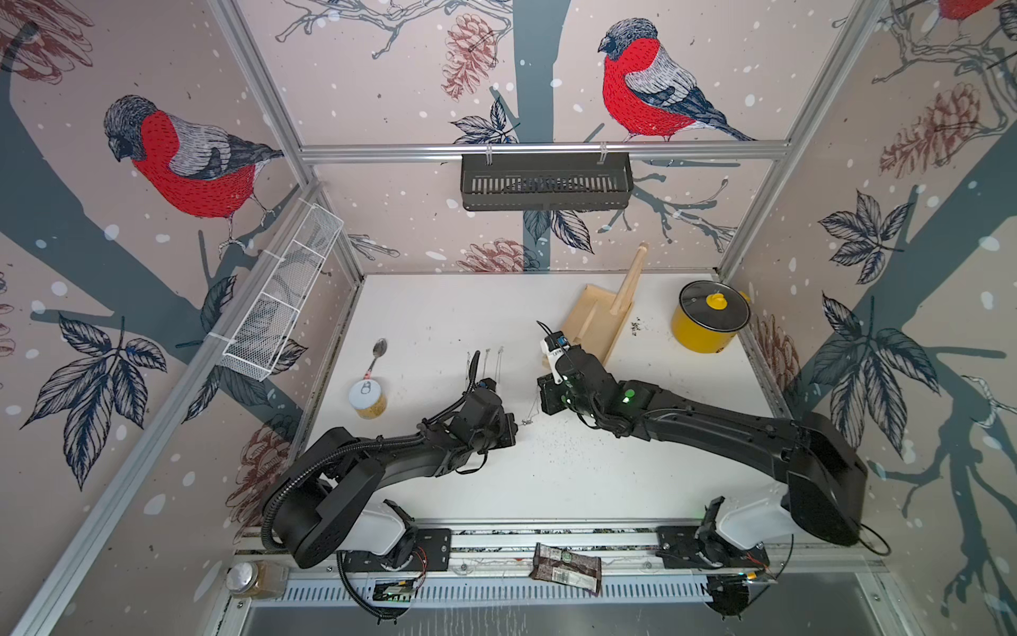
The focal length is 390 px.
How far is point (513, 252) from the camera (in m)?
1.215
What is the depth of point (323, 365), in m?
1.078
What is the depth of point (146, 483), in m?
0.516
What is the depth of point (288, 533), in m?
0.423
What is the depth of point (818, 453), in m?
0.480
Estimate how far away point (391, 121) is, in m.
0.910
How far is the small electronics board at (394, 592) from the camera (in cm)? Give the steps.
Actual span: about 8.4 cm
Endpoints: (372, 592), (415, 592)
Span in the image = 415 - 372 = 43 px
Distance from the camera = focal length * actual span / span in the image = 390 * 8.4 / 43 = 76.2 cm
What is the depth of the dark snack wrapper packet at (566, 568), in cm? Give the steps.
Actual span: about 13.2 cm
Endpoints: (532, 558), (601, 577)
Span in the image = sqrt((601 - 532)^2 + (577 - 558)^2) = 72 px
Distance from the camera = focal length * actual span / span in the image = 390 * 13.2 / 72 = 71.5 cm
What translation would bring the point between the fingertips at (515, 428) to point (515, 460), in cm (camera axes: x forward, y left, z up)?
-3.1, 0.0, -6.3
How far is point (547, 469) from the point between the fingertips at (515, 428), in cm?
11.5
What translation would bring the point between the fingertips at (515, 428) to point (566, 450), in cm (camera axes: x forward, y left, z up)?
-2.2, -11.7, -4.4
